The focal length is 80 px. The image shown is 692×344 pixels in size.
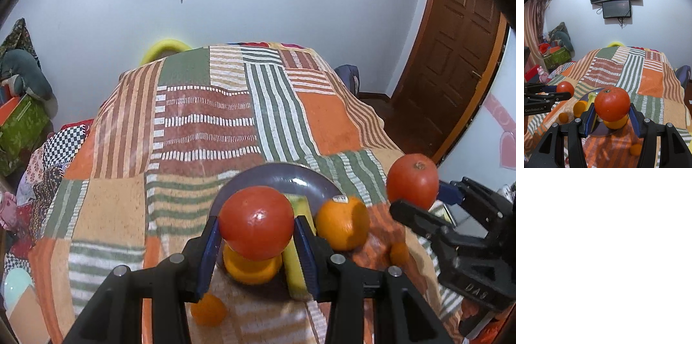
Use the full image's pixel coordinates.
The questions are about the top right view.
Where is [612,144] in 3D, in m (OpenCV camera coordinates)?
(0.009, 0.159, 0.167)

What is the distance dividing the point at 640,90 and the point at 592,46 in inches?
49.65

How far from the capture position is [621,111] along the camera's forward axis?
9.2 cm

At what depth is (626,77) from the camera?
38.7 cm

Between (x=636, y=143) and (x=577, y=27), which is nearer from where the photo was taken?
(x=636, y=143)

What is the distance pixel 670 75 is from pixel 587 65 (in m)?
0.511

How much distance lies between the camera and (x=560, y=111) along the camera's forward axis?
0.274 metres

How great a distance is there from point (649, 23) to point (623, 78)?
1.023 meters

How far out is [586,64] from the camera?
1.579ft

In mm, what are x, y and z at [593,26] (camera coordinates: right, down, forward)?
(-238, -922, 1033)

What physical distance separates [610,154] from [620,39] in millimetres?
1280

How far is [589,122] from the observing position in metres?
0.079

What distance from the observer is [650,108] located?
23.3cm

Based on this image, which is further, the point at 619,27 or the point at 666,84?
the point at 619,27

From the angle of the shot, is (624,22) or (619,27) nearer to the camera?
(624,22)

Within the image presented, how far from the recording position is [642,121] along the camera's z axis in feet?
0.234

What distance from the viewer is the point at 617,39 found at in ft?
3.561
